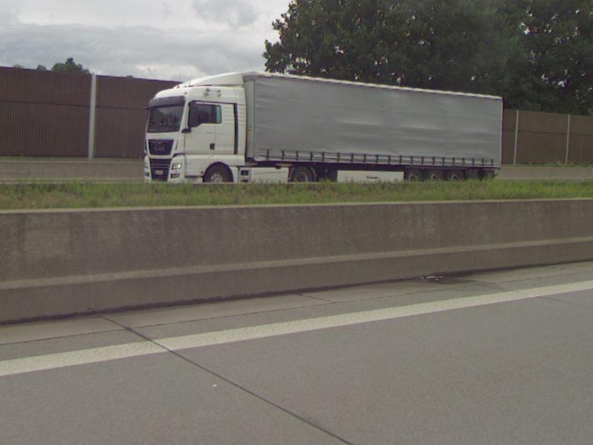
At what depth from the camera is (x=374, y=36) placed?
4645 centimetres

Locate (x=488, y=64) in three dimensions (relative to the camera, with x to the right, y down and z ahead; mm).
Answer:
(13210, -10746, 49684)

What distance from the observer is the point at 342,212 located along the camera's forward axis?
8.56 m

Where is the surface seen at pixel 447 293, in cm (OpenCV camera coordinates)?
(160, 72, 789)

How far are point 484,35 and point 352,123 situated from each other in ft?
98.2

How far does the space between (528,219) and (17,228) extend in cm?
815

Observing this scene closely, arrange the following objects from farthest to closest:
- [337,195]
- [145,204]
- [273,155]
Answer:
1. [273,155]
2. [337,195]
3. [145,204]

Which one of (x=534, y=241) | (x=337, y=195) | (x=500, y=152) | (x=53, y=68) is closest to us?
(x=337, y=195)

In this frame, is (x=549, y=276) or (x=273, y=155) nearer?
(x=549, y=276)

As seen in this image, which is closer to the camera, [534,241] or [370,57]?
[534,241]

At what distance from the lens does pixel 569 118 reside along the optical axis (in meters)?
51.0

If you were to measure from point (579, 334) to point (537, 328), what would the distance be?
1.05ft

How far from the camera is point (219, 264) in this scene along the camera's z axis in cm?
729

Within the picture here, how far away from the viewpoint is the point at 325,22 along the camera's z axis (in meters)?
48.9

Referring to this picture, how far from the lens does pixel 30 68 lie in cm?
2459

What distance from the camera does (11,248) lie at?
575 centimetres

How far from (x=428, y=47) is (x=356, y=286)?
4462 cm

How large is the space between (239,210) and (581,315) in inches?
137

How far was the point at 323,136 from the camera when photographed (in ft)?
79.6

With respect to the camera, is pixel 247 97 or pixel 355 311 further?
pixel 247 97

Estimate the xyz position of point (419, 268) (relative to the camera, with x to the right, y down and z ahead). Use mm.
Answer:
(1579, 568, 9467)

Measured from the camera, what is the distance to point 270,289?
25.3 feet

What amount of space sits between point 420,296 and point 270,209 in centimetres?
181
